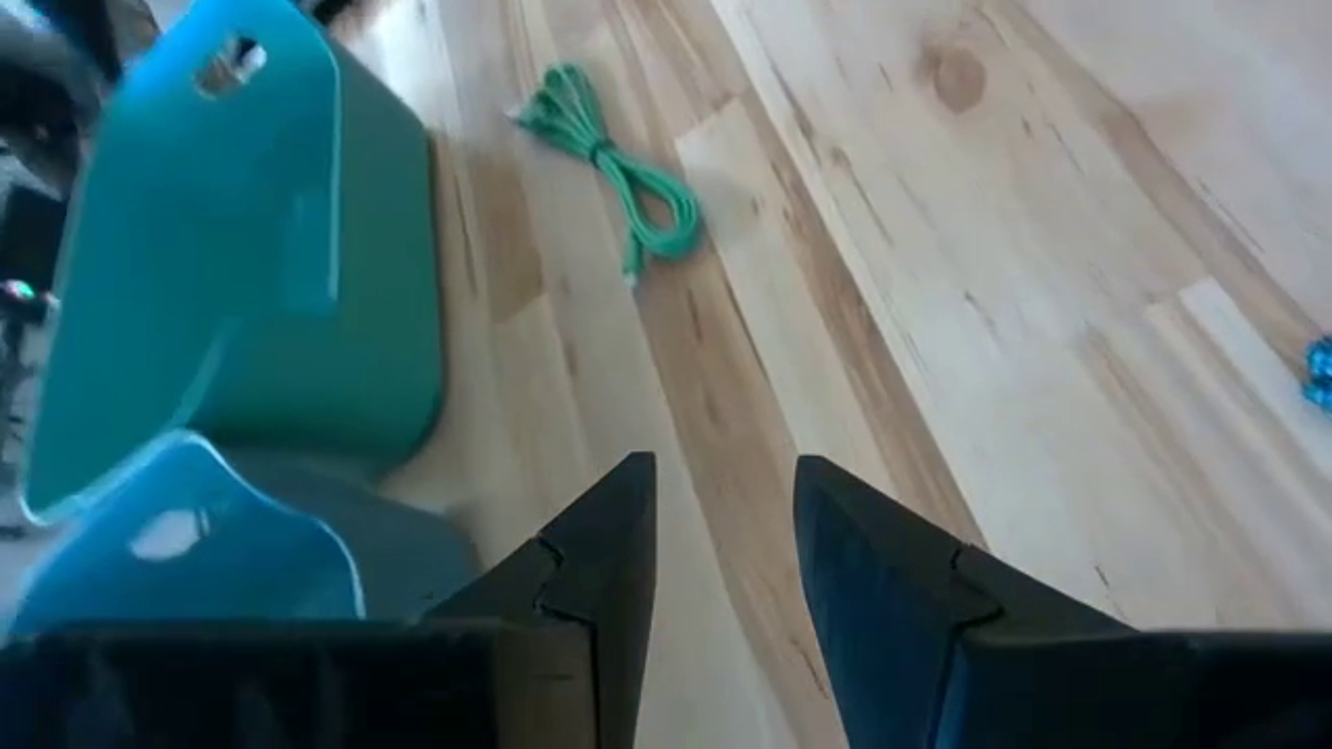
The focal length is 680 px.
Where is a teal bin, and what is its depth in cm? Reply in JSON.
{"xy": [246, 283], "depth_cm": 46.1}
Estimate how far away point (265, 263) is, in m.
0.48
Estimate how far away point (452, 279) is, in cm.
38.4
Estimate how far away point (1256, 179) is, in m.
0.19
